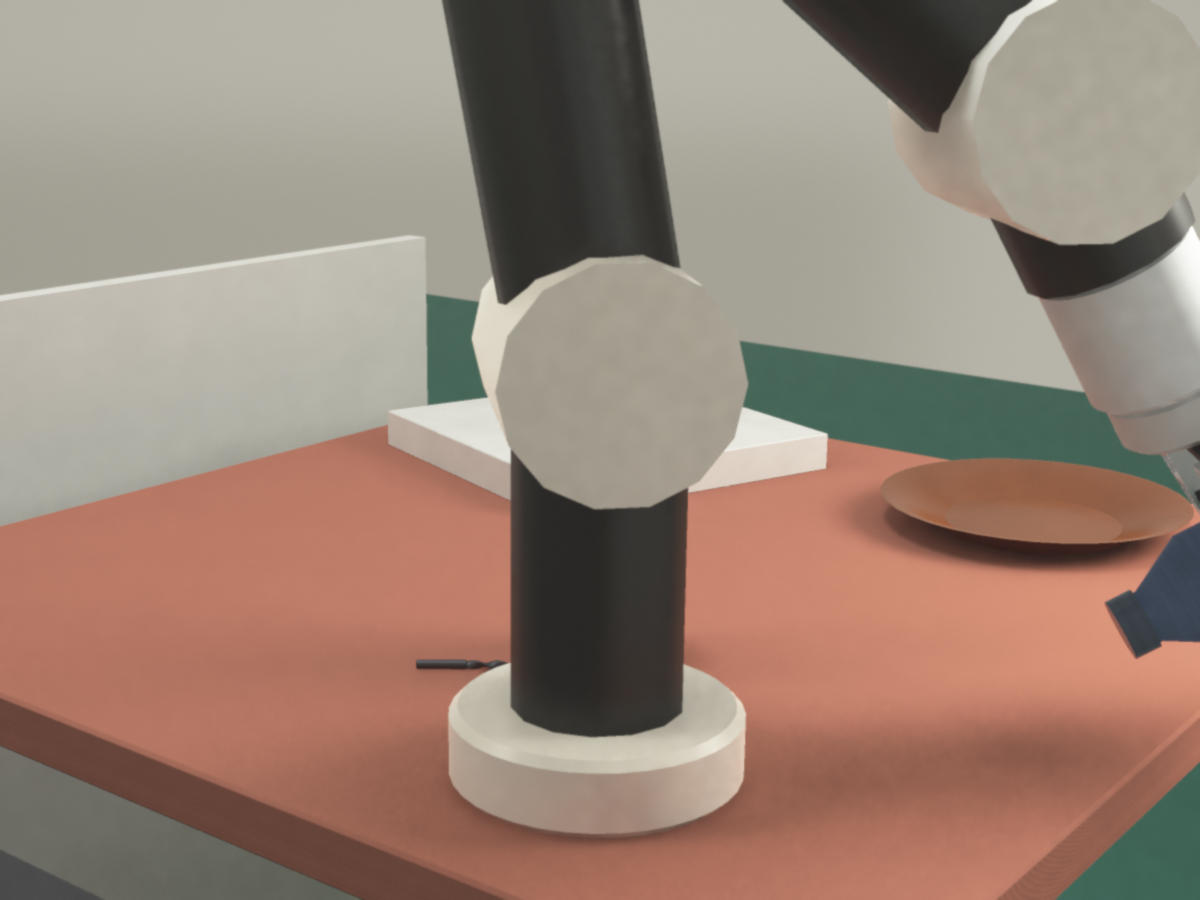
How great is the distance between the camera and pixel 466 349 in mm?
6098

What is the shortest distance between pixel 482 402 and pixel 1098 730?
2.145ft

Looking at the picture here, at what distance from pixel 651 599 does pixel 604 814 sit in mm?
91

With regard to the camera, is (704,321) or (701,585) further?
(701,585)

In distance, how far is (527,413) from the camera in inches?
27.75

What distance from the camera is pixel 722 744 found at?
0.764 metres

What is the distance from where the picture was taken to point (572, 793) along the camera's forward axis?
739 millimetres

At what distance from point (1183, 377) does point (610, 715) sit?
28.3 centimetres

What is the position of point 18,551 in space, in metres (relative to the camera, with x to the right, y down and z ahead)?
(-0.359, 0.063, 1.111)

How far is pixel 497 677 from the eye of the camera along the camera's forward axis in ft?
2.710

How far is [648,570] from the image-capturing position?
75.0 cm

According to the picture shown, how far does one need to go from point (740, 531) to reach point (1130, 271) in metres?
0.461

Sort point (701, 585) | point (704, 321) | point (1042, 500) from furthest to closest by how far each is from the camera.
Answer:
point (1042, 500)
point (701, 585)
point (704, 321)

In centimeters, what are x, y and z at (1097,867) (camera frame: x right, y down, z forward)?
(70.7, 59.4, 255.6)

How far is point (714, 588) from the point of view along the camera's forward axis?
106.0cm

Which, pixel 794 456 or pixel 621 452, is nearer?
pixel 621 452

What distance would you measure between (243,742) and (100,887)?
27.76 inches

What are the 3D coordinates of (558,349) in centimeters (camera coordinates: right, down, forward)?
(-1.6, -3.9, 70.0)

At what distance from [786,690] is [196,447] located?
714 millimetres

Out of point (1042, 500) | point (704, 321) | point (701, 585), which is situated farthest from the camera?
point (1042, 500)

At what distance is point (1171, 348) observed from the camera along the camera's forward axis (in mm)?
760

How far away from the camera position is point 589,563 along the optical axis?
0.743 m
